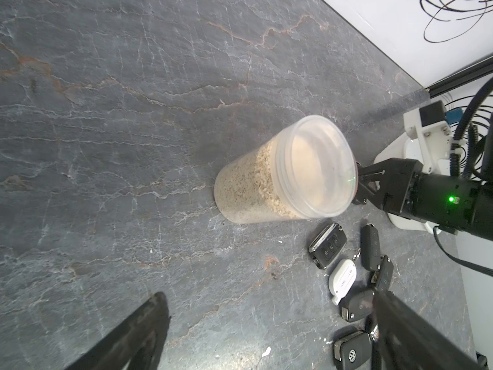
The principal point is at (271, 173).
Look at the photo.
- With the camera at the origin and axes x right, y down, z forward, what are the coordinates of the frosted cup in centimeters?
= (1.2, 0.1, 12.6)
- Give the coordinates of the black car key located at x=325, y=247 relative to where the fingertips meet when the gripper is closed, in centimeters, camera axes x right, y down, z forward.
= (7.1, 3.3, 18.1)
